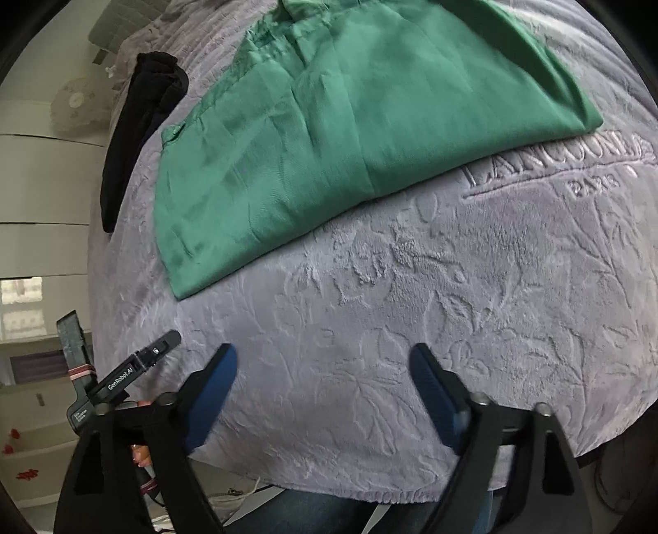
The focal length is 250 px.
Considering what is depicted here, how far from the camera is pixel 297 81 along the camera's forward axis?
0.182 metres

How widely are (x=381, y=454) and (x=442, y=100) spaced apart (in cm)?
28.5

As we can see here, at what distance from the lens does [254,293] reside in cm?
24.6

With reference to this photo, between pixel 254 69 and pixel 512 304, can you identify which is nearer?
pixel 512 304

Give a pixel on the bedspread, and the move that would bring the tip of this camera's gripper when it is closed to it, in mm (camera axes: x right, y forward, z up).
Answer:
[452, 309], offset (84, 20, 17)

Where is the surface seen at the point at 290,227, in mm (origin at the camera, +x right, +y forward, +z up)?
(-26, 204, 43)

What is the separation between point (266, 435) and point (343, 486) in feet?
0.345

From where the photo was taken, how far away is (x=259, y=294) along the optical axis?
24.2cm

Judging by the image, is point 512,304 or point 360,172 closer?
point 512,304

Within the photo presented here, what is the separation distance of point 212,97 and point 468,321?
15.09 inches

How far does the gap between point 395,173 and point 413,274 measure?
0.070 metres

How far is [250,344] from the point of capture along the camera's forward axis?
9.87 inches

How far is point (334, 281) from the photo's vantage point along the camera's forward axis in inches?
7.86

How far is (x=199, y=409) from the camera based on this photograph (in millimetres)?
73

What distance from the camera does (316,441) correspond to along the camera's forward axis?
213 mm

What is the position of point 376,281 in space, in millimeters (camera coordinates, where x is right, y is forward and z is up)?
(39, 181, -1)

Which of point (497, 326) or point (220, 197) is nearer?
point (497, 326)

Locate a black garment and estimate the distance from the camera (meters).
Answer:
[135,135], 0.320 meters

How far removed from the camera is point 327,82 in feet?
0.539
